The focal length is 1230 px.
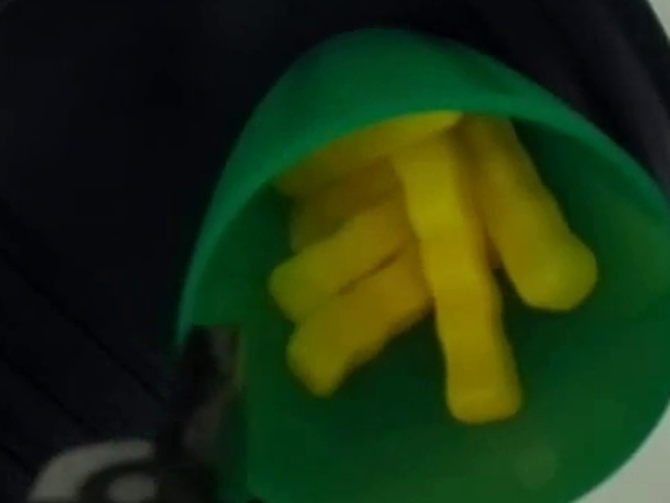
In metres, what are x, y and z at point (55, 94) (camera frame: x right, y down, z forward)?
(-0.055, -0.031, 0.241)

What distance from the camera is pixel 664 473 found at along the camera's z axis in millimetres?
301

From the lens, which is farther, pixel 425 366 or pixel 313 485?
pixel 425 366

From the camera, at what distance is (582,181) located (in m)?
0.209

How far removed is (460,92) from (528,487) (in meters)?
0.071

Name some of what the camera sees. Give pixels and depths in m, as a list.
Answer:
- green cup (577,438): 0.204 m

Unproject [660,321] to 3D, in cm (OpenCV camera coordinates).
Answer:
(5.2, 1.1, 19.5)

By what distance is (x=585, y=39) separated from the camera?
21.9cm

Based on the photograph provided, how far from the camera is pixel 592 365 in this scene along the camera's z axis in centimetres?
20.9

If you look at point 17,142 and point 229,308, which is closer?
point 229,308

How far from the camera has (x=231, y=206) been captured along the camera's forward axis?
177mm

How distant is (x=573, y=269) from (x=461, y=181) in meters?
0.025

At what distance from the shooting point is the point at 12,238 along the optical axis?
0.254 meters

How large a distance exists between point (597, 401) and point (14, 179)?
0.124 metres

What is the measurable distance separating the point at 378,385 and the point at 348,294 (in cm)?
1.8

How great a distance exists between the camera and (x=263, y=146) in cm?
19.0

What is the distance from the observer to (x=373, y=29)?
239 millimetres
